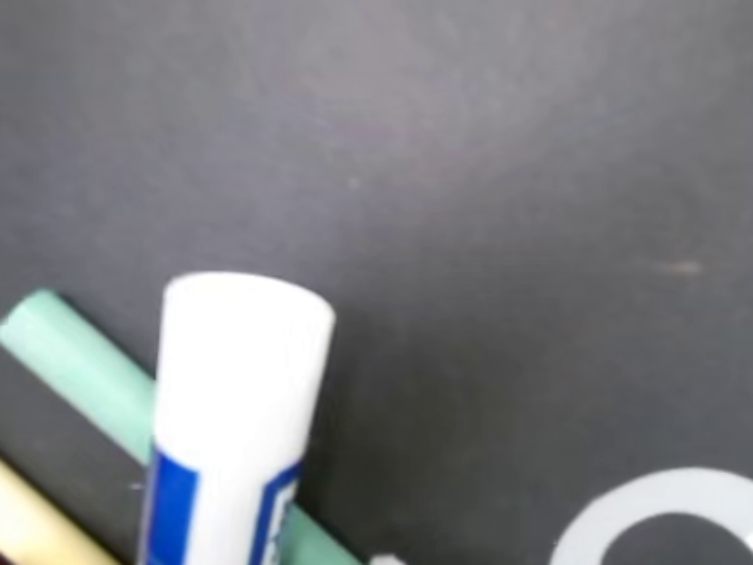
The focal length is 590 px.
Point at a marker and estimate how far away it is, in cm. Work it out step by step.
Position in the image: (228, 437)
Edges: (148, 487), (292, 501)
Size in the image = √((292 - 148)² + (501 - 487)²) = 145 px
Real size ≈ 1.6 cm
Depth = focal length · real size / size in the image = 590 · 1.6 / 145 = 6.5 cm
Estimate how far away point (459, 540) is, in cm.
9.3
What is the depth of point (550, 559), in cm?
9.2
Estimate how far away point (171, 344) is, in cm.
6.3
